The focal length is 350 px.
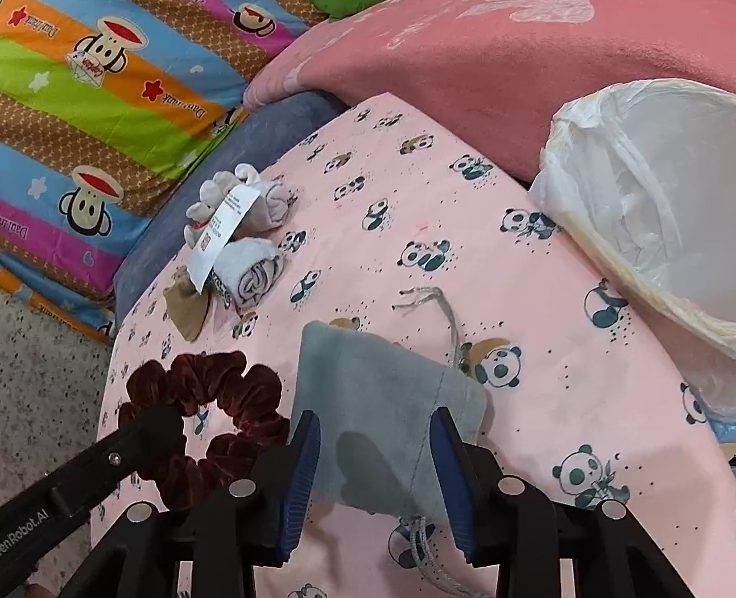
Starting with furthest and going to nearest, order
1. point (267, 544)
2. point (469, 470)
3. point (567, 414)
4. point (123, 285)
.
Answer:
point (123, 285) > point (567, 414) > point (469, 470) > point (267, 544)

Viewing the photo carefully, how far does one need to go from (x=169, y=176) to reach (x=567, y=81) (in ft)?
3.28

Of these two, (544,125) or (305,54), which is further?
(305,54)

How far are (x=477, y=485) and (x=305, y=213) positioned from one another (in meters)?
0.31

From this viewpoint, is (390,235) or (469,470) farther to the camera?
(390,235)

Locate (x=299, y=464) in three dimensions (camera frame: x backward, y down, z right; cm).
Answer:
(-8.8, 4.5, -1.9)

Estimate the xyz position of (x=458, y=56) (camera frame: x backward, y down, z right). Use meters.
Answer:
(-0.352, -0.304, 0.108)

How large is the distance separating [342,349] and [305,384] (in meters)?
0.02

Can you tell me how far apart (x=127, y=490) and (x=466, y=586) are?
1.259ft

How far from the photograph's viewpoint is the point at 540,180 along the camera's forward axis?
0.602 feet

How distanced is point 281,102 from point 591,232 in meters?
0.85

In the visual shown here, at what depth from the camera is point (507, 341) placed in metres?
0.16

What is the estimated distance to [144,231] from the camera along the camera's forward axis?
2.912ft

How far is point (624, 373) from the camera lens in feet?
0.40

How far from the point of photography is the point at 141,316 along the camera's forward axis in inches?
20.33

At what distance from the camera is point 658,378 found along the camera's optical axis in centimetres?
11.1

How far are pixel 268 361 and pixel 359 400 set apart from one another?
134mm

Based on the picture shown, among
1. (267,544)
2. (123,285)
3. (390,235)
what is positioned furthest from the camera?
(123,285)

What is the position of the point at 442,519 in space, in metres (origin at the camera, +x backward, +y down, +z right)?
(-0.130, 0.095, 0.032)

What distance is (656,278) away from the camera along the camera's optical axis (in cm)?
30.7

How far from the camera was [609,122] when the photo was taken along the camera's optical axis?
7.82 inches

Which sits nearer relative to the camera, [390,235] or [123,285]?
[390,235]

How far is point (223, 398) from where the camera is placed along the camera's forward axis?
0.478ft
